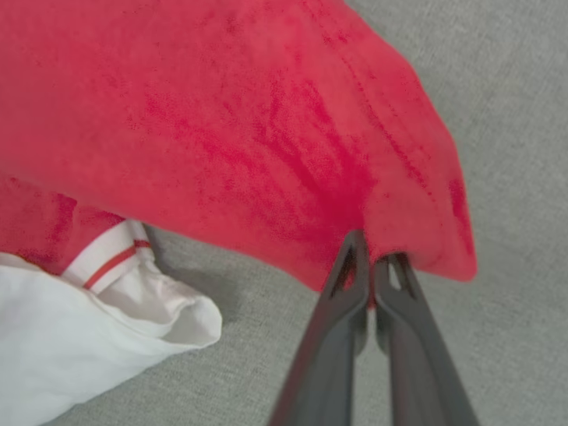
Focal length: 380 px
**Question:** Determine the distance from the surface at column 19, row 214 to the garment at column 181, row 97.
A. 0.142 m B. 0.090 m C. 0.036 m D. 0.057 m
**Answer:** B

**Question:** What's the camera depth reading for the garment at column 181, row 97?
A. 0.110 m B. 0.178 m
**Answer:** B

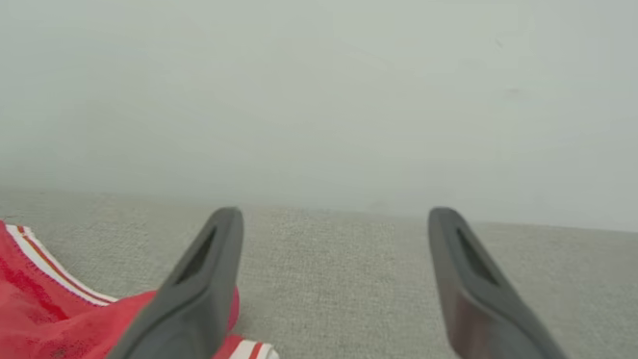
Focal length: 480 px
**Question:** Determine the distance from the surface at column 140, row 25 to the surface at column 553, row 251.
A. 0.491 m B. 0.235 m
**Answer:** A

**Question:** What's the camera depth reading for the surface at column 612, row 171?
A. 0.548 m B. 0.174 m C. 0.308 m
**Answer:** A

